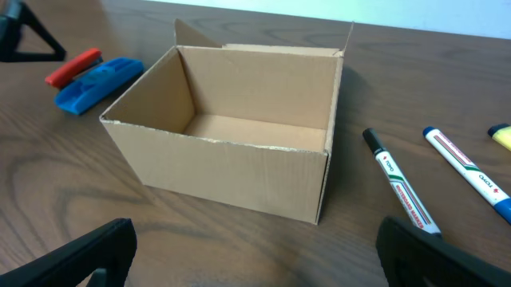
* **side shift to align with the box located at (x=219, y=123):** left: 47 millimeters
* **left or right from the gripper to the yellow highlighter:** right
* **tool tip to the box along axis:** 250 millimeters
